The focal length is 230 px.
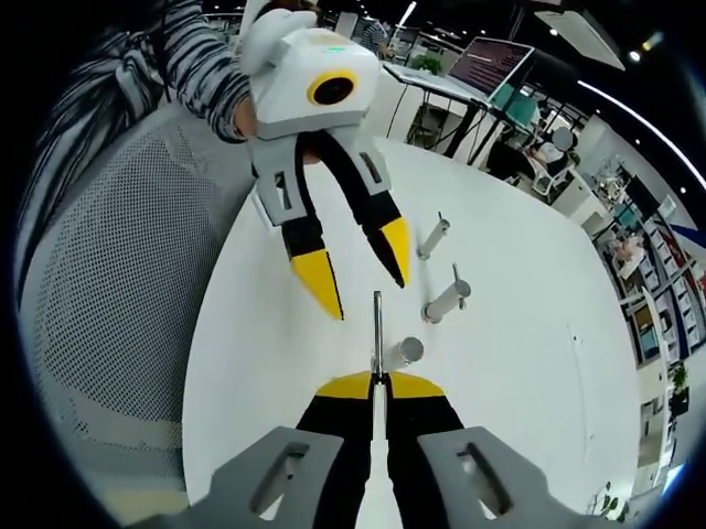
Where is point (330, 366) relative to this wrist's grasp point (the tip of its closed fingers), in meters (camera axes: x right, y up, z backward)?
(-0.039, -0.026, -0.072)

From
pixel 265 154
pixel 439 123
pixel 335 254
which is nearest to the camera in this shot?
pixel 265 154

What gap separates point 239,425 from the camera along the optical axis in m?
0.14

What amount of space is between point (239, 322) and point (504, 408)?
0.31 metres

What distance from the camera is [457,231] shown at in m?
0.36

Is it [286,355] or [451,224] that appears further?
[451,224]

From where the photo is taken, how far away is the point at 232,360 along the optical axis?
0.569ft

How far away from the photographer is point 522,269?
0.36 meters

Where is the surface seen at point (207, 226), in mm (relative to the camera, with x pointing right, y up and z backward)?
(-199, 54, -237)

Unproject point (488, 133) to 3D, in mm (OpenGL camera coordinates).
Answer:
(915, 1043, -1403)

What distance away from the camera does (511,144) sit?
178.1cm

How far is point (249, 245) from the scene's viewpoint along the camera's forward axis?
245 millimetres

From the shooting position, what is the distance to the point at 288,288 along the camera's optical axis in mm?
230

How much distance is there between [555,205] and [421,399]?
3645mm

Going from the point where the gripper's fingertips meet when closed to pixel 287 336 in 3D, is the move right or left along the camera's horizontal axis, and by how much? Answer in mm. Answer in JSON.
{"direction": "left", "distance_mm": 80}

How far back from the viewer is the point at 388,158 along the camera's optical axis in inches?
17.31

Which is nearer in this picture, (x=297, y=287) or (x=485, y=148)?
(x=297, y=287)

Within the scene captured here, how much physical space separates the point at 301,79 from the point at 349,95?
0.106 feet

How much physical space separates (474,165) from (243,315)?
231.6 cm

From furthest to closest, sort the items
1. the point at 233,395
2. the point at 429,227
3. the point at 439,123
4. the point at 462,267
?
the point at 439,123 > the point at 429,227 > the point at 462,267 > the point at 233,395

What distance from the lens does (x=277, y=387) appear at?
174 millimetres

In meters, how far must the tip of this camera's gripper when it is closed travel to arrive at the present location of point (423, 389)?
0.04

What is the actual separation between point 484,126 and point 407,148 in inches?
67.04

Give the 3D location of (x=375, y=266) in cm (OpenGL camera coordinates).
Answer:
(0.8, 0.4, -27.5)

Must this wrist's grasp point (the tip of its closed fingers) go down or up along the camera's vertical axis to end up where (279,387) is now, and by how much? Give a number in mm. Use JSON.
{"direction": "down", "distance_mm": 41}

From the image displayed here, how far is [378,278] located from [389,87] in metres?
1.97

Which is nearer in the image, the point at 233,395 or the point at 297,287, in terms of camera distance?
the point at 233,395
